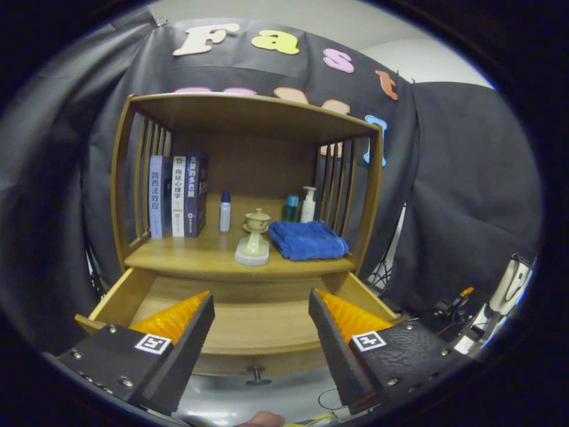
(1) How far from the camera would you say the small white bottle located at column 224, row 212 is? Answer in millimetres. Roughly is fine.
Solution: 580 mm
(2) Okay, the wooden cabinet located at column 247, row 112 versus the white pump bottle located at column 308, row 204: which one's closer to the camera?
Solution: The wooden cabinet
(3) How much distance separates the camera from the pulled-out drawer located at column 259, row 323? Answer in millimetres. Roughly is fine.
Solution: 353 mm
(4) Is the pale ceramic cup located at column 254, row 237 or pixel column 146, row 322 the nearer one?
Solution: Pixel column 146, row 322
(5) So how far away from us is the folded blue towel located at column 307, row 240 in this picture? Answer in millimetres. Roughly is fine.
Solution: 465 mm
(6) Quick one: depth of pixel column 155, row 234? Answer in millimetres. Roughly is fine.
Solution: 449 mm
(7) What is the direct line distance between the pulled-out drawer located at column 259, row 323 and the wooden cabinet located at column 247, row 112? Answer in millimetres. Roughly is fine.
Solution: 555 mm
